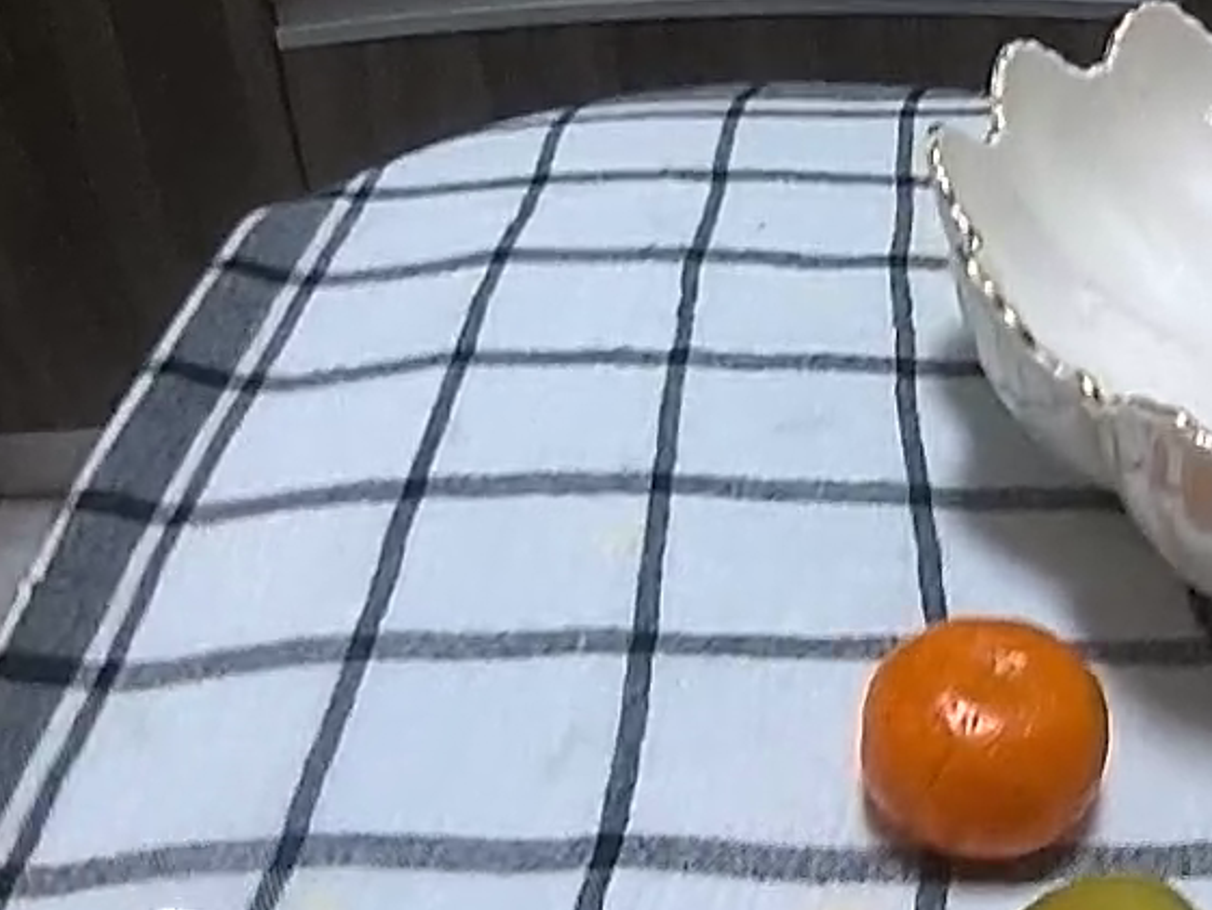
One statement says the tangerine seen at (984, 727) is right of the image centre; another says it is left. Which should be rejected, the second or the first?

the second

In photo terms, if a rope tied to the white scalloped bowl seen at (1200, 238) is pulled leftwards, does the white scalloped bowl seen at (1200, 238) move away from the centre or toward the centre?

toward the centre

